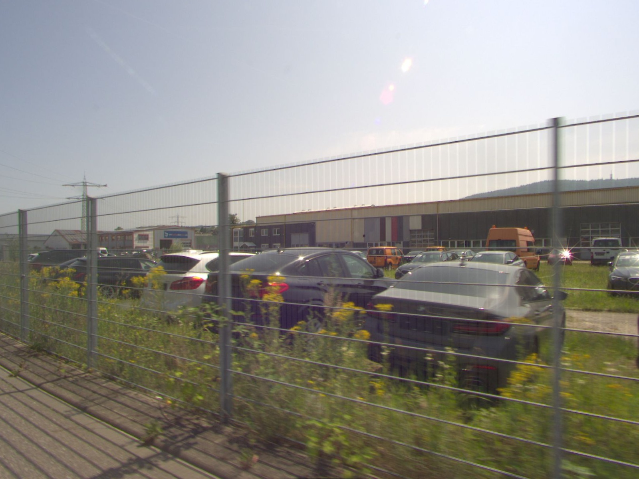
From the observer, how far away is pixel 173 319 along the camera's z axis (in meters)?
7.06

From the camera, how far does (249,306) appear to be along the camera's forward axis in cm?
452

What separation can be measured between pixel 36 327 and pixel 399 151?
20.6 feet

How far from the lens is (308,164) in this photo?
9.36 feet

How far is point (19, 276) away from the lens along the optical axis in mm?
6556

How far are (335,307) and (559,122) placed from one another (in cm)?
312

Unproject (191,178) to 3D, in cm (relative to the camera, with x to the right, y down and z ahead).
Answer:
(-113, -52, 347)

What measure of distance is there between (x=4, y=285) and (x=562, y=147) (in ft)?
28.3

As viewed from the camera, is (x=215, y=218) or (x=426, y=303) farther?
(x=426, y=303)

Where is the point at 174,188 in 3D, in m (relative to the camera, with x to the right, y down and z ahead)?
(-1.39, -0.47, 3.79)

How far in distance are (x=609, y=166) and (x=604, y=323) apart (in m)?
9.73

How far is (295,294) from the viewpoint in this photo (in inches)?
116

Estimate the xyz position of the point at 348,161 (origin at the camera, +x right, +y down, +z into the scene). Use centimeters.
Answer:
(20, -50, 266)

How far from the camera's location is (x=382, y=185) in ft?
8.27

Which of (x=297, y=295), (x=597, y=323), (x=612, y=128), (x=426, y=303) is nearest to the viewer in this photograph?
(x=612, y=128)

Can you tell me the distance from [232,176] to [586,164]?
2.48 m

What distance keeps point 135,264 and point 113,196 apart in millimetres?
869

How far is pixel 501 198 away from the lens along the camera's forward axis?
53.6 metres

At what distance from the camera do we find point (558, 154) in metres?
1.96

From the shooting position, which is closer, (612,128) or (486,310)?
(612,128)

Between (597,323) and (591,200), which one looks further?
(597,323)

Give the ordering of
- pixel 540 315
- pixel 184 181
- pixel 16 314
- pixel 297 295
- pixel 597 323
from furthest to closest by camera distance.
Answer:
pixel 597 323 > pixel 16 314 > pixel 540 315 > pixel 184 181 > pixel 297 295

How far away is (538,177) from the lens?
204 cm
